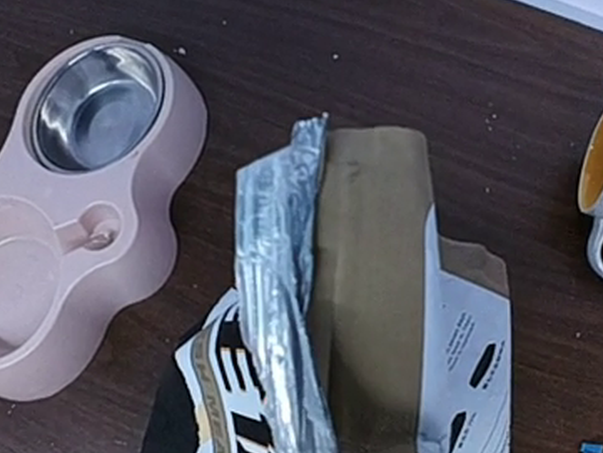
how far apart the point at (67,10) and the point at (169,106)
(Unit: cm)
~22.8 cm.

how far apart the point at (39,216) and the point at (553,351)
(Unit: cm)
~37.9 cm.

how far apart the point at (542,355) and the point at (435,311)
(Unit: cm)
~30.1 cm.

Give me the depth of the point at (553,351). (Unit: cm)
~36.6 cm.

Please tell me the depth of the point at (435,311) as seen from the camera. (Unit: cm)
~11.1 cm.

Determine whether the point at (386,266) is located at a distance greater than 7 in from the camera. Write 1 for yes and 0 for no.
0

